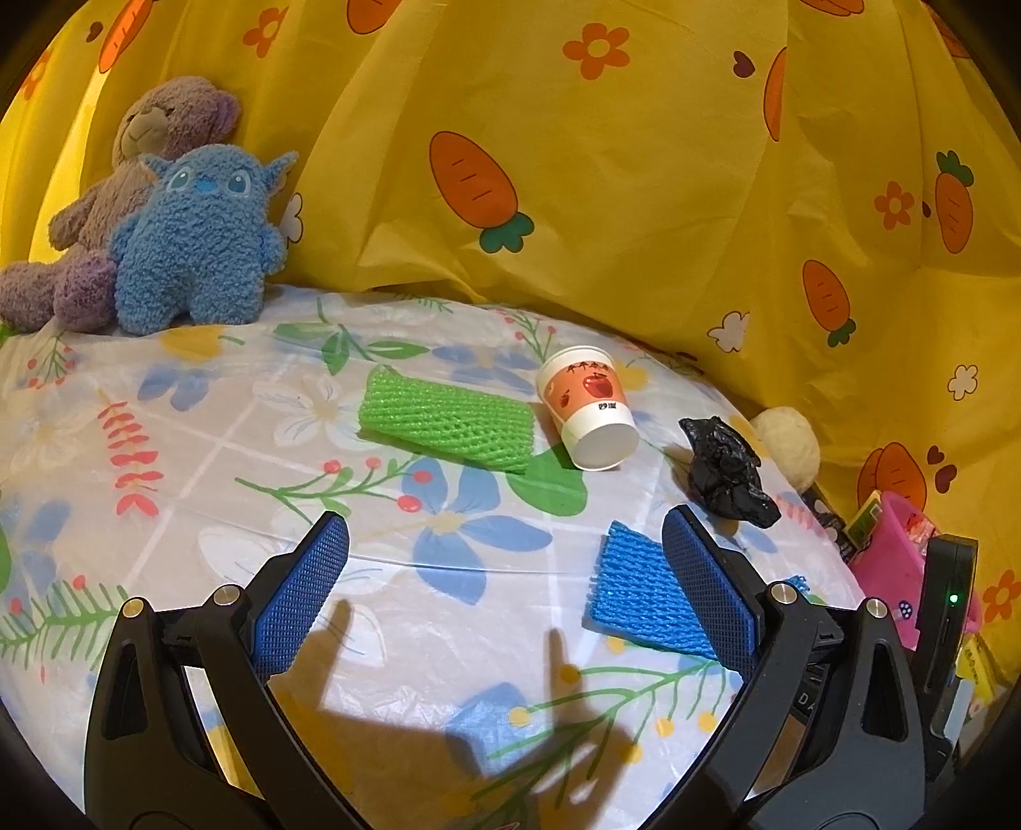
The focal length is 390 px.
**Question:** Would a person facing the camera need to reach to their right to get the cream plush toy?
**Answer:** no

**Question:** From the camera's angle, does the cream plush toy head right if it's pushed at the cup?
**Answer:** no

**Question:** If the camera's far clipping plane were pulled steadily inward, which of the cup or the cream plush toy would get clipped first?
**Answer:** the cream plush toy

